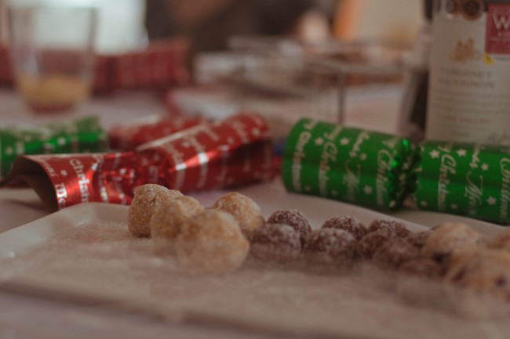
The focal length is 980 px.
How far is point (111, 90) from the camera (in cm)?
113.2
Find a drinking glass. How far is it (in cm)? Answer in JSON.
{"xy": [52, 55], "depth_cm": 102.5}
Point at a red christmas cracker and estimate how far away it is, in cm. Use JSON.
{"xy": [147, 131], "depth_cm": 77.1}
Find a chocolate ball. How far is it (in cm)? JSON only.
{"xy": [275, 243], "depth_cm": 54.3}
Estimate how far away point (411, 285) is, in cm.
50.7
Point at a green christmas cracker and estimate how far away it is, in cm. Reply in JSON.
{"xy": [347, 164], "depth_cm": 66.7}
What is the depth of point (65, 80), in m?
1.022
